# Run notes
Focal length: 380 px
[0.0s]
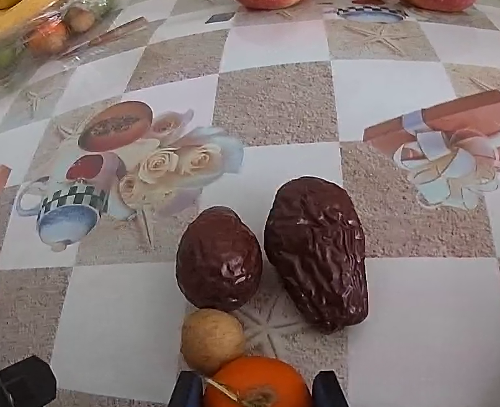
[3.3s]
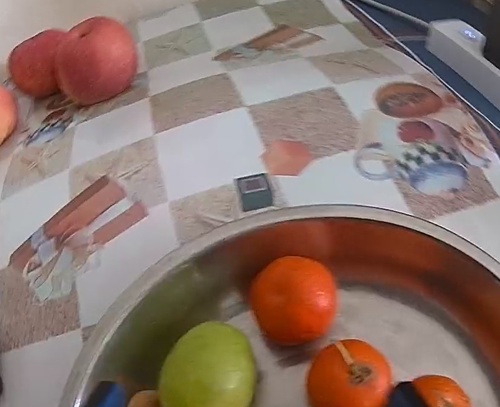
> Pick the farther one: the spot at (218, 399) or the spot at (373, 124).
spot at (373, 124)
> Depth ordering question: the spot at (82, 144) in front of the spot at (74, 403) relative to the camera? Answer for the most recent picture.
No.
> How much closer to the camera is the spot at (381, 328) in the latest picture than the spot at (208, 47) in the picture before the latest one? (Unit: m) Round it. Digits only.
0.08
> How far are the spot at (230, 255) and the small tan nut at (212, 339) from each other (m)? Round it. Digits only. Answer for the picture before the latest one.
0.03
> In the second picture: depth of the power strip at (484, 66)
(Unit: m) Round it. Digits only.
0.26
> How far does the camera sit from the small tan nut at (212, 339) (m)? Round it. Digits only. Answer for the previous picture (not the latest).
0.12
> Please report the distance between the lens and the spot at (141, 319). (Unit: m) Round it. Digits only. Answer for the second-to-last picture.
0.15
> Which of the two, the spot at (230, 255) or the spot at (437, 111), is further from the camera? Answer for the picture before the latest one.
spot at (437, 111)
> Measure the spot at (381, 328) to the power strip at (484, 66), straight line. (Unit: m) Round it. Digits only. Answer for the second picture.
0.24
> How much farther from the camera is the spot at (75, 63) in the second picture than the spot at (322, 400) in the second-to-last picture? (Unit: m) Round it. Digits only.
0.18
